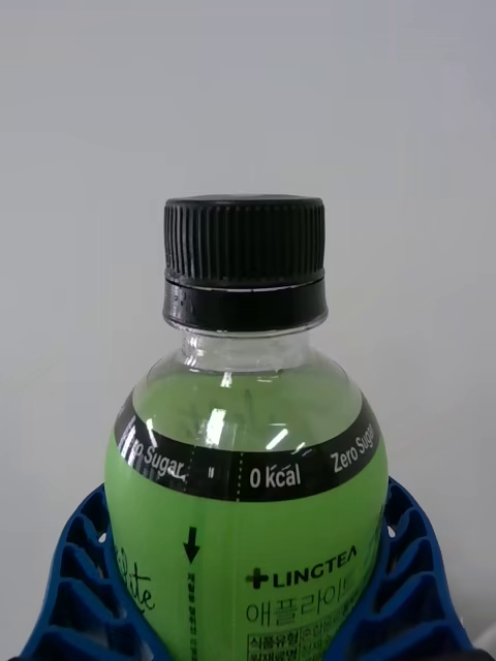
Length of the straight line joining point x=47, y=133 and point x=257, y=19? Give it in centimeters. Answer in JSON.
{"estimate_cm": 17.6}

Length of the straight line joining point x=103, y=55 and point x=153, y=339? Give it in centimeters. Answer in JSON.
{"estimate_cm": 20.4}

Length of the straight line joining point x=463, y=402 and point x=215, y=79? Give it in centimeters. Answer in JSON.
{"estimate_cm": 26.4}

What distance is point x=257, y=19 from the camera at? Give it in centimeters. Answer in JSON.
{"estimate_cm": 26.2}

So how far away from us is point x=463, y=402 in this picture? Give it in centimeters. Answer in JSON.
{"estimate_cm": 24.5}

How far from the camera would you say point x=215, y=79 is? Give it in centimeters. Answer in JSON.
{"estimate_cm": 27.0}

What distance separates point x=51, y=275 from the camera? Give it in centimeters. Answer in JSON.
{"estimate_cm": 34.0}

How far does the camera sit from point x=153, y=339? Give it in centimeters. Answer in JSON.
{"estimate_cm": 31.0}

